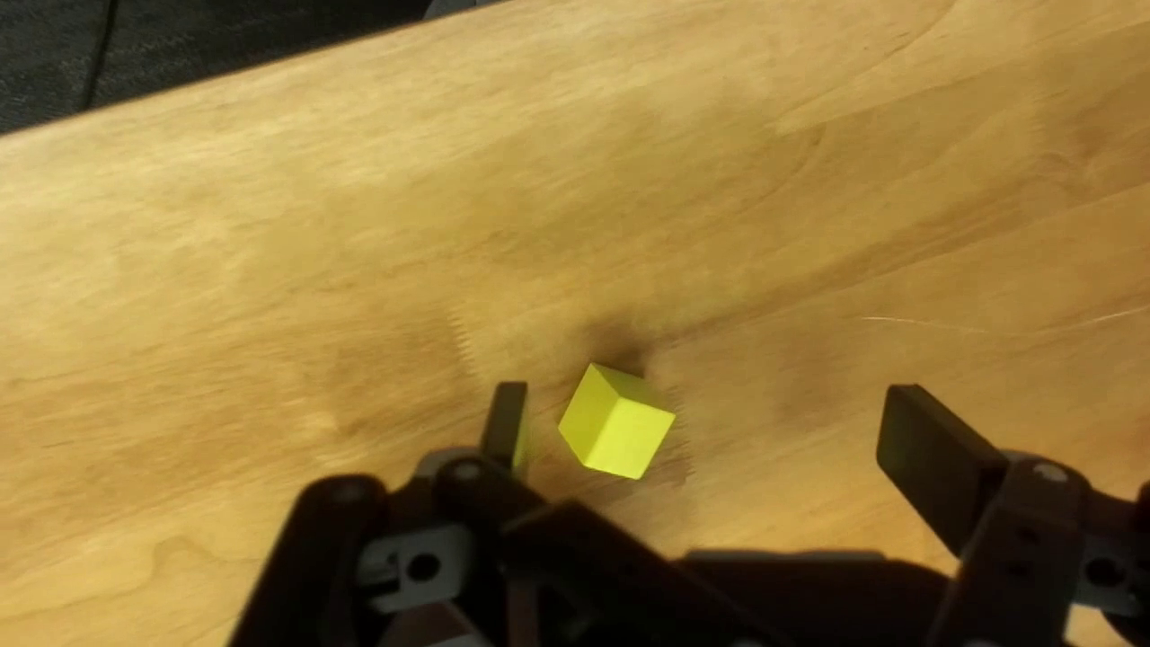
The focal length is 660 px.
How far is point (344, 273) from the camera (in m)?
0.240
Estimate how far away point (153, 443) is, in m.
0.248
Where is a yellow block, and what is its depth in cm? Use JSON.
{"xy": [616, 420], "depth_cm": 25.9}
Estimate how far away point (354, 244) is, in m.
0.237
